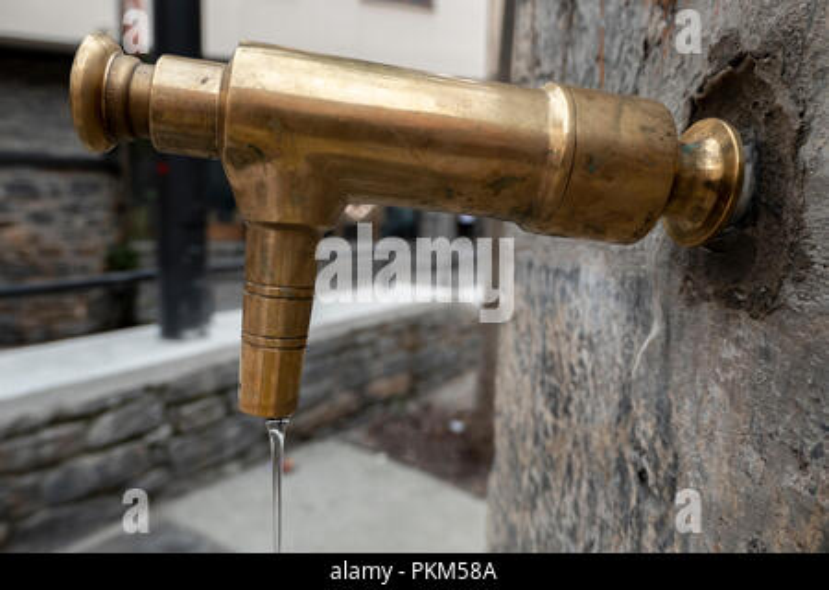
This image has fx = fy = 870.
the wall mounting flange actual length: 3.0cm.
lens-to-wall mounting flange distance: 20.1cm.
